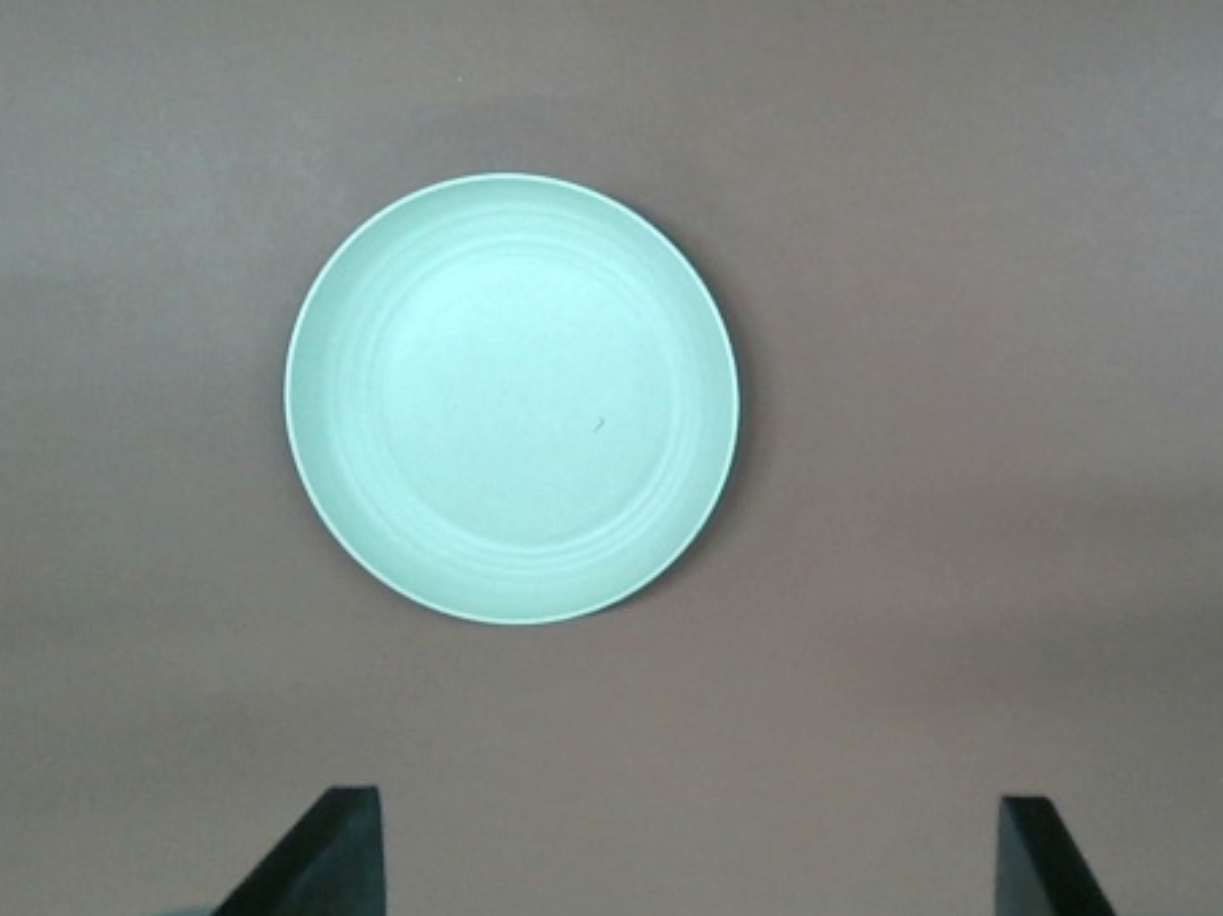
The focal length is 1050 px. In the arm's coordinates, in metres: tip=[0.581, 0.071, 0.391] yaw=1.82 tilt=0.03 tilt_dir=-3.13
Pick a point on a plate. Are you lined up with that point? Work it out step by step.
Plate: pixel (511, 368)
Where the gripper would land: (736, 481)
Error right in the picture ~ -0.114 m
Error up in the picture ~ 0.062 m
Picture right, in the arm's axes = (cos(yaw), sin(yaw)) = (cos(1.82), sin(1.82)) = (-0.247, 0.969)
Picture up, in the arm's axes = (-sin(yaw), cos(yaw)) = (-0.969, -0.247)
Move = error right * picture right + error up * picture up = -0.114 * (-0.247, 0.969) + 0.062 * (-0.969, -0.247) = (-0.032, -0.126) m
New position = tip + move = (0.581, 0.071) + (-0.032, -0.126) = (0.549, -0.055) m
Distance to move = sqrt((-0.032)**2 + (-0.126)**2) = 0.130 m
Lined up (within 0.02 m)? 0.130 >= 0.02, so no
